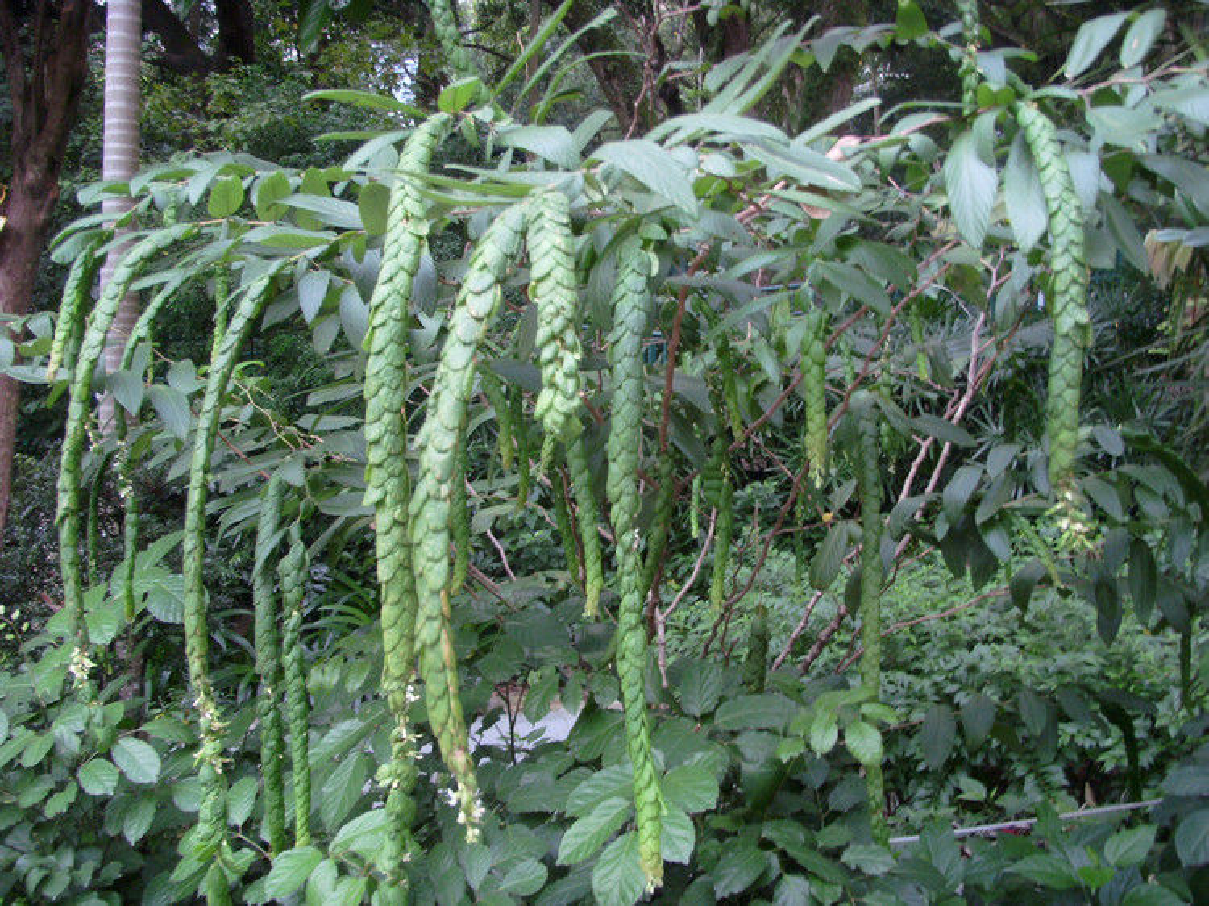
Input: Is the separation between the green leaf at (1024, 195) and the camera under 100 inches? Return a boolean.
Output: True
Input: So how far is the green leaf at (1024, 195) from the long chain-like seed pod at (397, 469)?
Output: ~23.2 inches
Input: how far apart the surface at (1064, 411) and the surface at (392, 311)
Output: ~20.7 inches
